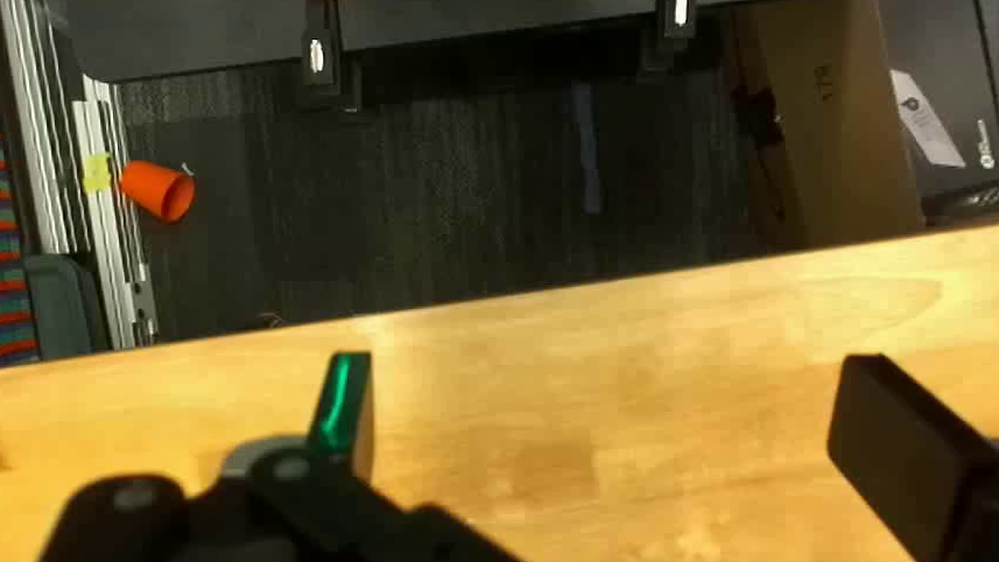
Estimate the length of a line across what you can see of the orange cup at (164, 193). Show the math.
Real span ≈ 10.9 cm
Endpoints: (118, 184), (193, 199)
Span in the image = √((193 − 118)² + (199 − 184)²) = 76 px
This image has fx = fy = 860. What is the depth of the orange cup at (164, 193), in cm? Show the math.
Distance from the camera = focal length × real span / span in the image = 860 × 10.9 / 76 = 123.3 cm
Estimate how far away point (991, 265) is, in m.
0.527
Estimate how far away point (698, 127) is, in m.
1.295
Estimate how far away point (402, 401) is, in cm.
57.3
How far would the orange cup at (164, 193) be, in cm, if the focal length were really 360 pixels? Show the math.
Distance from the camera = focal length × real span / span in the image = 360 × 10.9 / 76 = 51.6 cm
